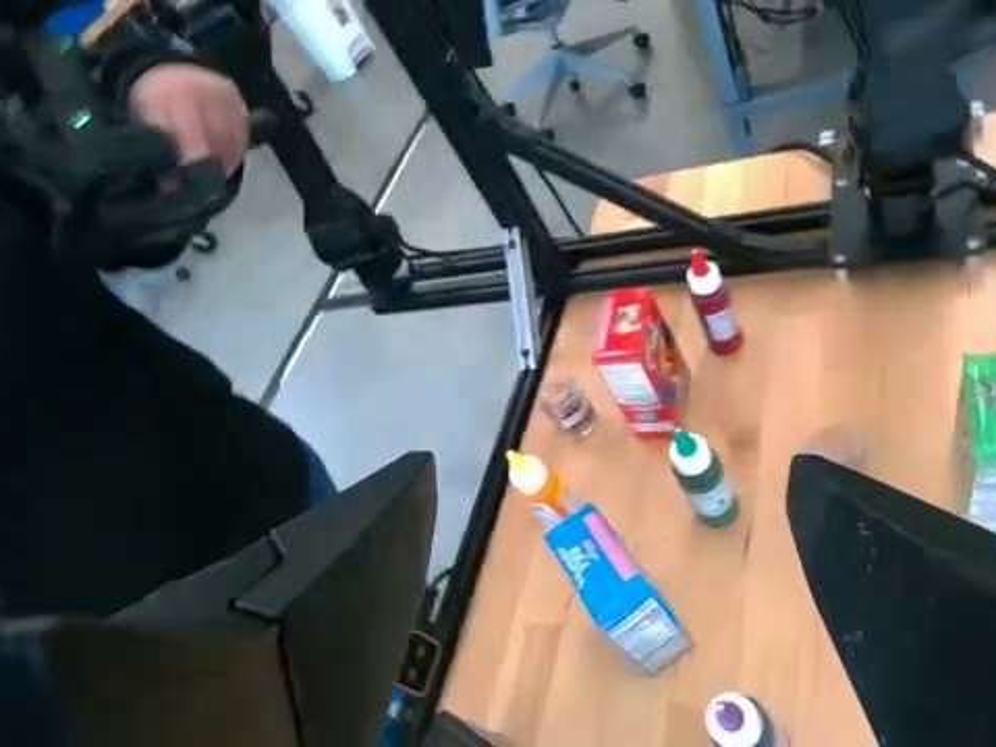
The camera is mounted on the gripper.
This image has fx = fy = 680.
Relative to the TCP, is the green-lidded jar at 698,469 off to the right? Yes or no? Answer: yes
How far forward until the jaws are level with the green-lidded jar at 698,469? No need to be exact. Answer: 0.33 m
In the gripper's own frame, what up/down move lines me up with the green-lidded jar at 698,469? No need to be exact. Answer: down by 0.18 m
